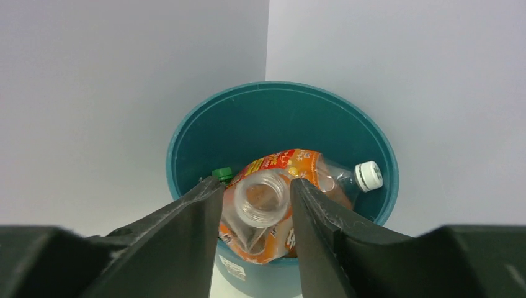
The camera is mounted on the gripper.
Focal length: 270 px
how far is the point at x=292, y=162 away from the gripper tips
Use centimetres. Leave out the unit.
17.0
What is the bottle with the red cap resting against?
The cap is white, not red; it rests against the bin's inner side.
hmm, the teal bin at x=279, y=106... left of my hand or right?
right
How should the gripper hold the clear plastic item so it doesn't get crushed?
Grip it gently from both sides.
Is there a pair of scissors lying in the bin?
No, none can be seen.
